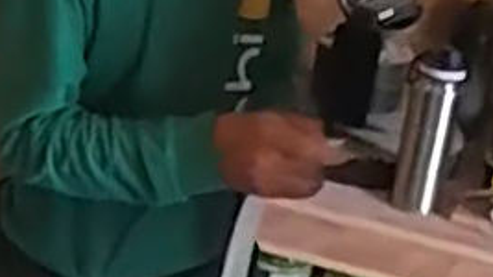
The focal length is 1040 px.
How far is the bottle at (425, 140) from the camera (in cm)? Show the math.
Edges: (444, 47), (403, 211)
Physical size ≈ 27.3 cm
Size in the image = √((444 − 403)² + (211 − 47)²) = 169 px
Distance from the camera = focal length × physical size / size in the image = 1040 × 27.3 / 169 = 168.0 cm
